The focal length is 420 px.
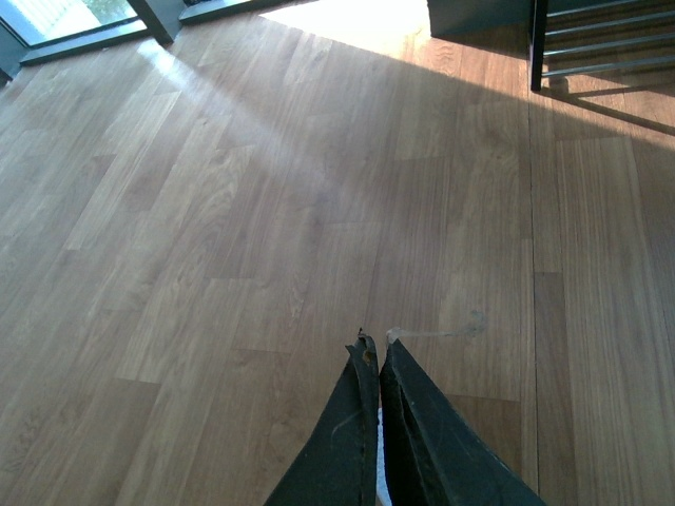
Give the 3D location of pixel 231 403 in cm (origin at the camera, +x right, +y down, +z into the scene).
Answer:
(-16.2, 22.1, 64.1)

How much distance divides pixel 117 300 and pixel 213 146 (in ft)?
1.415

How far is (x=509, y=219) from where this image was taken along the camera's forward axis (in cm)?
64.3

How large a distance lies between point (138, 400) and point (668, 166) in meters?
0.901

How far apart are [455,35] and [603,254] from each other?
2.077ft

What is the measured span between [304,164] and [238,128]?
26.9cm

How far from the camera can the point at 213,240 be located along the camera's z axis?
2.770 feet

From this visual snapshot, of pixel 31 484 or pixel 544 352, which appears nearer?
pixel 544 352

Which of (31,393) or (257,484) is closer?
(257,484)

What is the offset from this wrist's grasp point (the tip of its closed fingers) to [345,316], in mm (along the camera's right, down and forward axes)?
(4, 68, 550)

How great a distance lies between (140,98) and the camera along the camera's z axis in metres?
1.320

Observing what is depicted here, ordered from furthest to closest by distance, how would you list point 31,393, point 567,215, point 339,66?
1. point 339,66
2. point 31,393
3. point 567,215

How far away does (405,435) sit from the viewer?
72 mm

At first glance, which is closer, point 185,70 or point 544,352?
point 544,352

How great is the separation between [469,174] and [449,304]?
245mm

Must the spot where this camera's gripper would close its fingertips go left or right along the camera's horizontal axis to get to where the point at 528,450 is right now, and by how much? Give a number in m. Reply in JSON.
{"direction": "right", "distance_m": 0.211}

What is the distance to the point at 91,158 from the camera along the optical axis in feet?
3.996

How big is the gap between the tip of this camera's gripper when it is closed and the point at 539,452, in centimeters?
47.7

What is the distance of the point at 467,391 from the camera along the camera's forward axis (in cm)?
53.4

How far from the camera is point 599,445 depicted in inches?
18.10

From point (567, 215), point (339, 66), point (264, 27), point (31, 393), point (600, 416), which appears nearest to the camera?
point (600, 416)

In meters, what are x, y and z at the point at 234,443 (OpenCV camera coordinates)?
(-0.148, 0.267, 0.606)

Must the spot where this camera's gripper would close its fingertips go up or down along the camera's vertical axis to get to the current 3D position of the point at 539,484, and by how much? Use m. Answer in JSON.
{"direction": "down", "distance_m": 0.227}

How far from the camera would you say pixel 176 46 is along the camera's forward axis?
1.444m

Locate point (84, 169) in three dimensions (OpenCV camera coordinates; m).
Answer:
(-0.724, -0.258, 1.197)

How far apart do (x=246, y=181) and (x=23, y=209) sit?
753 millimetres

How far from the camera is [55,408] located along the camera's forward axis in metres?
0.756
